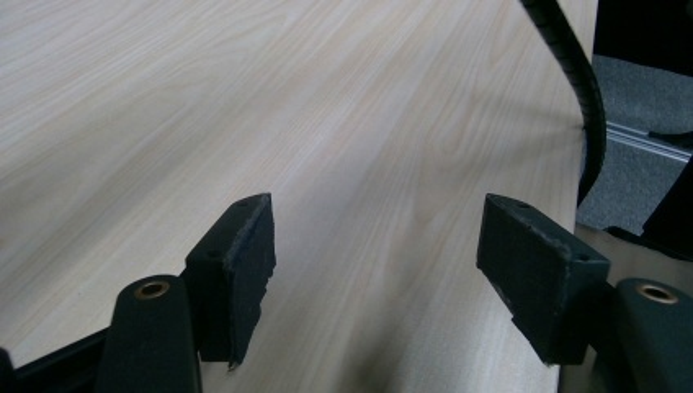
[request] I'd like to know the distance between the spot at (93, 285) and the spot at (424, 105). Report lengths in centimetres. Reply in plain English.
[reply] The spot at (424, 105) lies at a distance from the spot at (93, 285) of about 19.9 cm.
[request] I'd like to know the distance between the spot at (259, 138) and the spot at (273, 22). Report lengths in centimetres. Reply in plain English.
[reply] The spot at (273, 22) lies at a distance from the spot at (259, 138) of about 13.2 cm.
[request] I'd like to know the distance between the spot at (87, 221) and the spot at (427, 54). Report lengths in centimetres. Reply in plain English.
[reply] The spot at (427, 54) lies at a distance from the spot at (87, 221) of about 23.6 cm.
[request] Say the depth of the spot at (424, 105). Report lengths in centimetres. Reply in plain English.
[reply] From the viewpoint of this photo, the spot at (424, 105) is 22.6 cm away.
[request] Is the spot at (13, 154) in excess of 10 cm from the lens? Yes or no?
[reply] yes
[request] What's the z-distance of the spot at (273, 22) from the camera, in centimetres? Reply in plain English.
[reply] From the viewpoint of this photo, the spot at (273, 22) is 28.3 cm away.
